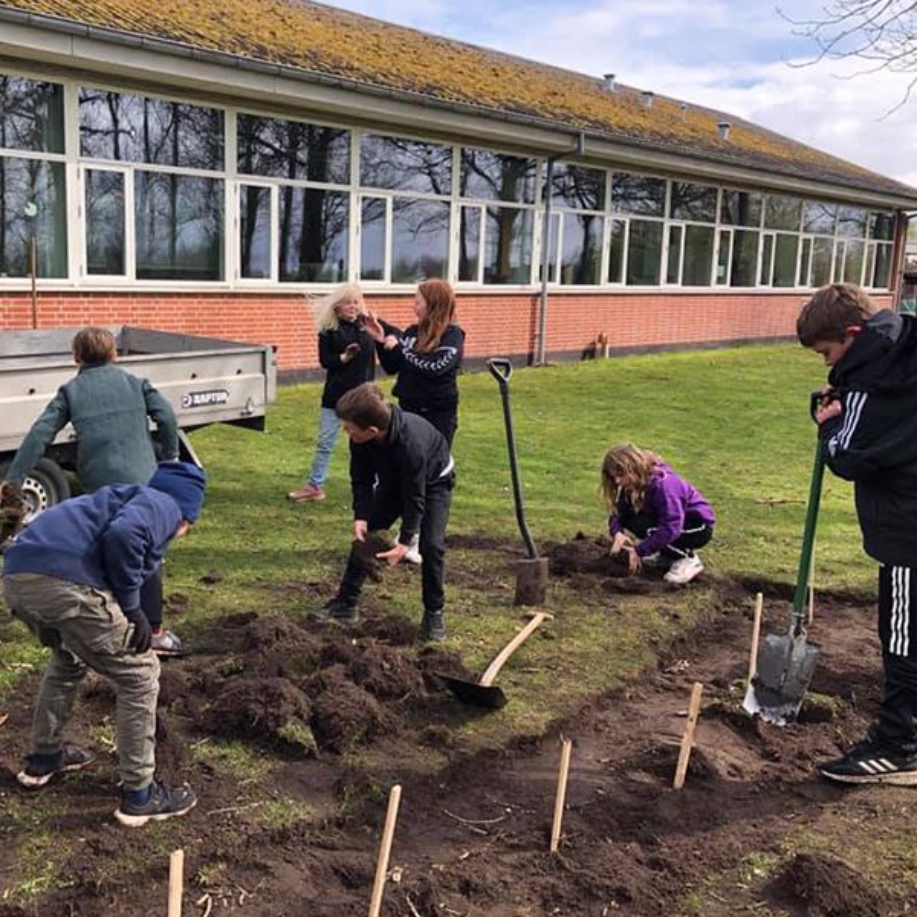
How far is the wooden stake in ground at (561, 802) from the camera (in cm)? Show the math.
Edges: (568, 738), (553, 854)
Physical size ≈ 38.7 cm
Size in the image = sqrt((568 - 553)^2 + (854 - 738)^2) = 117 px
Focal length ≈ 1010 px
Depth = focal length * physical size / size in the image = 1010 * 38.7 / 117 = 334.1 cm
